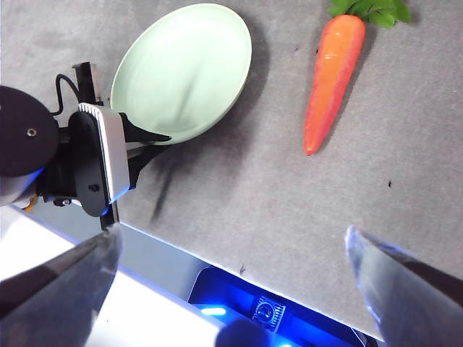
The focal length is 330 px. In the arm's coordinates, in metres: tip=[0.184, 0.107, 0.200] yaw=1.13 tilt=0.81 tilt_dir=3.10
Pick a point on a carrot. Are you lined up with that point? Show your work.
Carrot: at (332, 80)
Going straight down, the gripper lands at: (314, 269)
Gap right in the picture ~ 0.036 m
Gap up in the picture ~ 0.171 m
Picture right, in the arm's axes = (cos(yaw), sin(yaw)) = (cos(1.13), sin(1.13)) = (0.427, 0.904)
Picture up, in the arm's axes = (-sin(yaw), cos(yaw)) = (-0.904, 0.427)
Move = gap right * picture right + gap up * picture up = 0.036 * (0.427, 0.904) + 0.171 * (-0.904, 0.427) = (-0.139, 0.106) m
Goal = tip + move = (0.184, 0.107) + (-0.139, 0.106) = (0.045, 0.213) m
Distance to move = sqrt((-0.139)**2 + 0.106**2) = 0.175 m
Lined up (within 0.02 m)? 0.175 >= 0.02, so no
